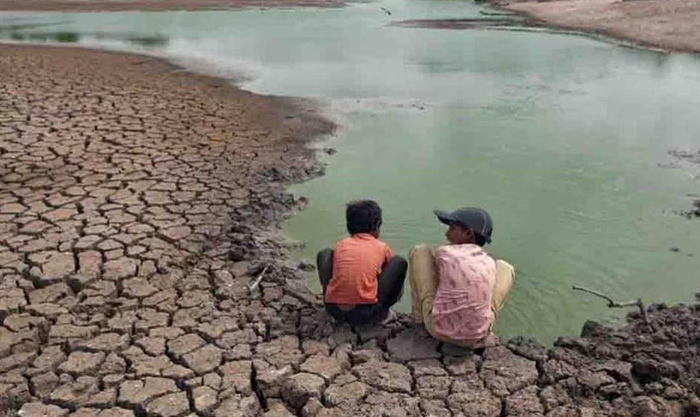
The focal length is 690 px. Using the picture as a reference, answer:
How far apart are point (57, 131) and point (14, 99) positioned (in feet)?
8.10

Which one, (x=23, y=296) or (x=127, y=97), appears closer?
(x=23, y=296)

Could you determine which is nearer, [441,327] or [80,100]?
[441,327]

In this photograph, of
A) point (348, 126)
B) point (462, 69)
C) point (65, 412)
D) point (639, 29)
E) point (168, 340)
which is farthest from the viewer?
point (639, 29)

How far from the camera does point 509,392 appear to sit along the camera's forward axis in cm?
372

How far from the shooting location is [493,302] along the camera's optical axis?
4070mm

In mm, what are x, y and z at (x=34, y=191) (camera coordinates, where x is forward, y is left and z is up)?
(6797, 3107, 167)

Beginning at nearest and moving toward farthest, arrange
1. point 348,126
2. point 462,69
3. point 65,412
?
point 65,412 < point 348,126 < point 462,69

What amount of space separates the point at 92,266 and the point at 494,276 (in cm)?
300

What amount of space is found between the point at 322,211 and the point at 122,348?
312 centimetres

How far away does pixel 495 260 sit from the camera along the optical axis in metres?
4.33

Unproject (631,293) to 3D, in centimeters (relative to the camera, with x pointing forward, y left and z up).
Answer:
(529, -215, -65)

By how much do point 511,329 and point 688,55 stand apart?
16.0 metres

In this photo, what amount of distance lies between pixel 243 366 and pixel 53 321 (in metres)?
1.38

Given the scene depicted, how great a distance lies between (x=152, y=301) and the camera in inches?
185

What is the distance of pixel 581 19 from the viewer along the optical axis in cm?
2733

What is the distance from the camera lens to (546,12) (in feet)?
104

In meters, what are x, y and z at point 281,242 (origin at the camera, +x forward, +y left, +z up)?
(6.03, 0.60, -0.30)

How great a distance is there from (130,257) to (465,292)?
2.76 meters

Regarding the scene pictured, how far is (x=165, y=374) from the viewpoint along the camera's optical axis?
3.85m

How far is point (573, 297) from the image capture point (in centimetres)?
516

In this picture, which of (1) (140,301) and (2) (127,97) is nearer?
(1) (140,301)

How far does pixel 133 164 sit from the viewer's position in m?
7.73
